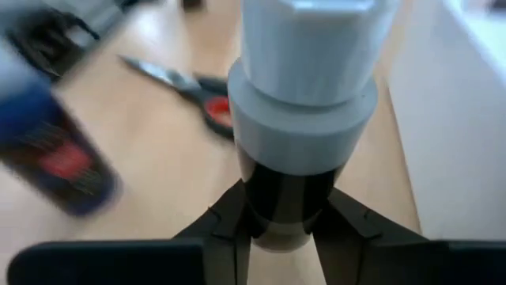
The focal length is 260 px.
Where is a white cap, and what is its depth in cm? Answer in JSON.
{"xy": [313, 39], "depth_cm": 4.1}
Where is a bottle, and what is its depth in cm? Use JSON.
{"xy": [303, 94], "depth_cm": 4.9}
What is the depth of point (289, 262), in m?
0.127
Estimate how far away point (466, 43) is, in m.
0.108
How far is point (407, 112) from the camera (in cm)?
16.9
